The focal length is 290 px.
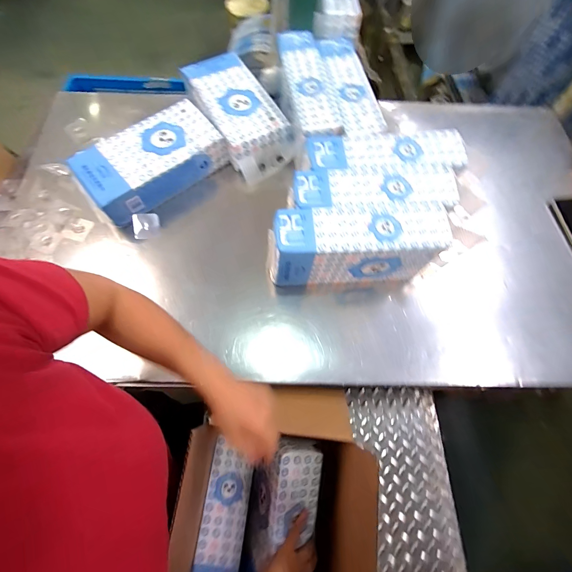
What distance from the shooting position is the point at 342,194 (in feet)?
1.79

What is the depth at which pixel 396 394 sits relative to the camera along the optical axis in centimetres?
86.1

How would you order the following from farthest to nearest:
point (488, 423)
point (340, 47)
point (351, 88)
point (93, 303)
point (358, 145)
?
point (488, 423)
point (340, 47)
point (351, 88)
point (358, 145)
point (93, 303)

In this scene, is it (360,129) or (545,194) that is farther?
(545,194)

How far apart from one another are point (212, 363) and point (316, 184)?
0.36 m

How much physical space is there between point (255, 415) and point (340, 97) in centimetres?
65.9

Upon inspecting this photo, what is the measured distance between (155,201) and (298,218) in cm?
38.3

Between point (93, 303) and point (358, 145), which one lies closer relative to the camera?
point (93, 303)

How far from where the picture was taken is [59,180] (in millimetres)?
721

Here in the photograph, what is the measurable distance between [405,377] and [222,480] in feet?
1.45

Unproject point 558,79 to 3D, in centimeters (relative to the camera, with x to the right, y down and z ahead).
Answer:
(108.0, -82.2, 116.1)

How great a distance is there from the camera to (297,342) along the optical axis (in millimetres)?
618

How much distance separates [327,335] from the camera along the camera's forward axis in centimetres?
62.3

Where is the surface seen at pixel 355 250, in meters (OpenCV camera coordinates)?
(0.119, -0.060, 0.504)

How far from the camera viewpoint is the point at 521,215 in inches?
28.51

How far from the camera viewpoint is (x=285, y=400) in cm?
55.2

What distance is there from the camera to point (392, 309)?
0.64 m

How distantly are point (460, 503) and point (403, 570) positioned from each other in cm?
48.2

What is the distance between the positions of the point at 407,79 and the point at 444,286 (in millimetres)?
1862

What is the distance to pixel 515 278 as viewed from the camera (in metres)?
0.69

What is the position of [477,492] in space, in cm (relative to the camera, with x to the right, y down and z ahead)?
(68.9, 74.4, 105.3)

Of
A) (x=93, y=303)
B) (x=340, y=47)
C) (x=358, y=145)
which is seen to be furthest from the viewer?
(x=340, y=47)

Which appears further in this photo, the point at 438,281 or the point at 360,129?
the point at 438,281
